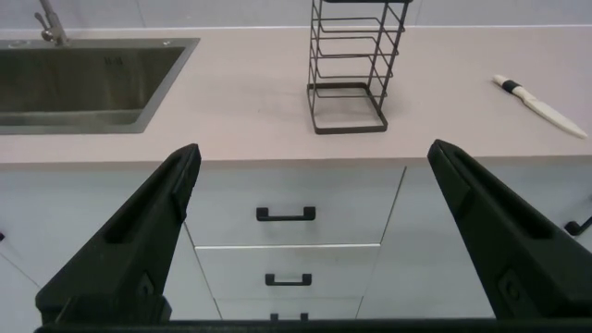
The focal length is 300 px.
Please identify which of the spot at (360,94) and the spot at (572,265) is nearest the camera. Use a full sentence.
For the spot at (360,94) versus the spot at (572,265), closer to the camera is the spot at (572,265).
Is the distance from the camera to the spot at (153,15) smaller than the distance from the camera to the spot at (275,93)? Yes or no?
No.
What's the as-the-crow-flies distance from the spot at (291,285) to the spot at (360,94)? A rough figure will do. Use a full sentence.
The distance of the spot at (291,285) from the spot at (360,94) is about 429 mm.
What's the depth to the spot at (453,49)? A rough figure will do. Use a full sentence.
Measured from the camera, the spot at (453,49) is 766 mm away.
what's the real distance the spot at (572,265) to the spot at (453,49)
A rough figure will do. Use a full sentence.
Taking depth into account, the spot at (572,265) and the spot at (453,49) are 841 mm apart.
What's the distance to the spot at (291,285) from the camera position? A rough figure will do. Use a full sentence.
The range from the camera to the spot at (291,285) is 669 mm.
